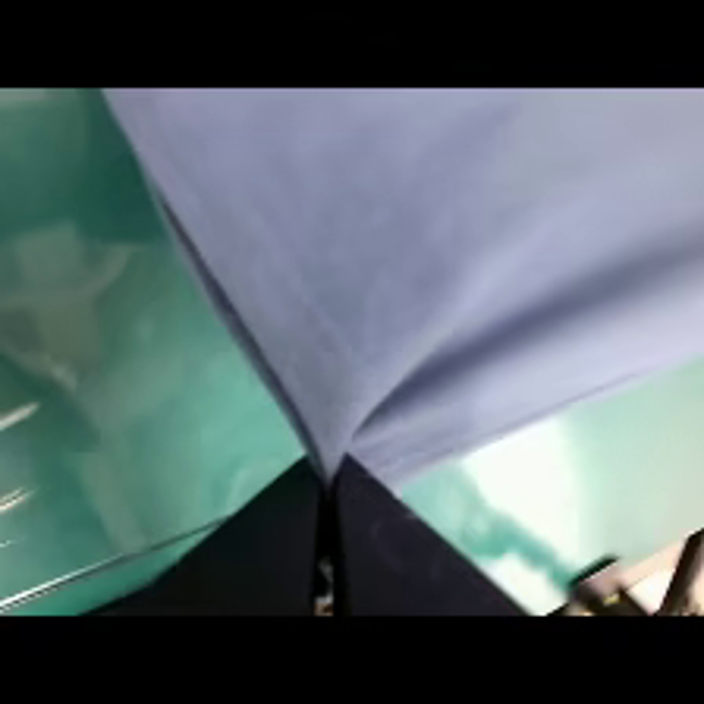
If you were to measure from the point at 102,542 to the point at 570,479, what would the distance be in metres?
0.255

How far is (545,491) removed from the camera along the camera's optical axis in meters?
0.411

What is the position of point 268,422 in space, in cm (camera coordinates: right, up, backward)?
(-2.3, -2.3, -29.8)

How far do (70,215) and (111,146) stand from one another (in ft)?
0.080

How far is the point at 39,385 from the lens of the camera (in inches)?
9.77

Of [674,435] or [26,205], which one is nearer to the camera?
[26,205]

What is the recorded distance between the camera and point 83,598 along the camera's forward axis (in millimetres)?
296

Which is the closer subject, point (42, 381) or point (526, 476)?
point (42, 381)

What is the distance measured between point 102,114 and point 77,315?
0.065 metres

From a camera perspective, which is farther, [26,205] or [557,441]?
[557,441]

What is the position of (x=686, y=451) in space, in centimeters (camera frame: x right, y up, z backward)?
(22.1, -5.4, -46.5)

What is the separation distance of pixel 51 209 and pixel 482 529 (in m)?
0.275

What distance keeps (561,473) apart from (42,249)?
11.63 inches

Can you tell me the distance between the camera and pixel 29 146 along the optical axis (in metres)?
0.209

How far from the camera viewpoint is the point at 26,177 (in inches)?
8.41

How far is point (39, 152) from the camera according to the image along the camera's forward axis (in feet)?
0.693

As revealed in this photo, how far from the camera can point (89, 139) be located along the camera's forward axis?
0.215m

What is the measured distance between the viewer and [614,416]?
1.347 feet

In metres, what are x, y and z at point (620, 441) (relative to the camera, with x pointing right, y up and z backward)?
(0.164, -0.044, -0.424)

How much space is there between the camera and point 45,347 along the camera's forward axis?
24.3 cm

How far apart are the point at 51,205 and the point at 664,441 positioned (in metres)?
0.371
